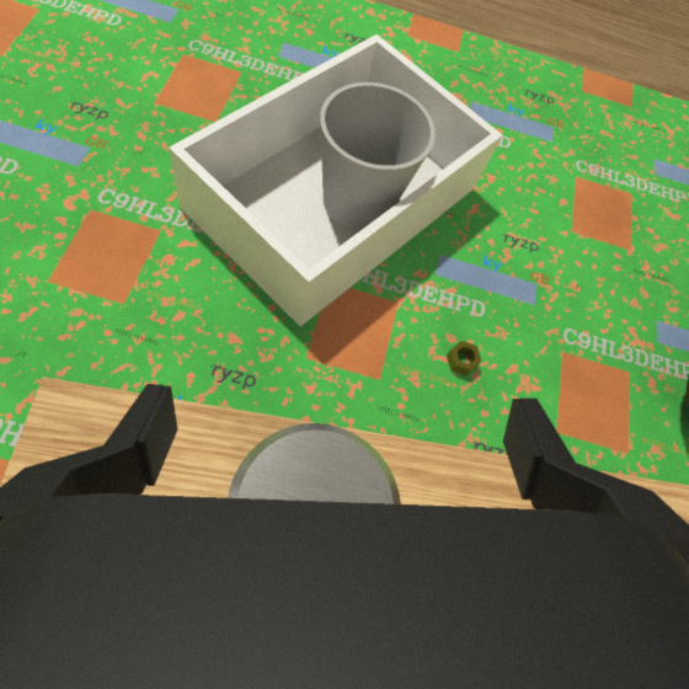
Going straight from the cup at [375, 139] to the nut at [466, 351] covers 17 centimeters.
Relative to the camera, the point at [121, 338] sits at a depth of 35 centimeters.
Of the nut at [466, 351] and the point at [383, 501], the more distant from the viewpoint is the nut at [466, 351].
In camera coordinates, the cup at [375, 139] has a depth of 40 centimeters.
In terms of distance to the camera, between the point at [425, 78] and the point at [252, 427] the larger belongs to the point at [425, 78].
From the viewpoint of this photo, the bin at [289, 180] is 42 centimeters away.
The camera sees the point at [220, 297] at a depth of 38 centimeters.
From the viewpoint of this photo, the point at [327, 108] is 36 centimeters away.
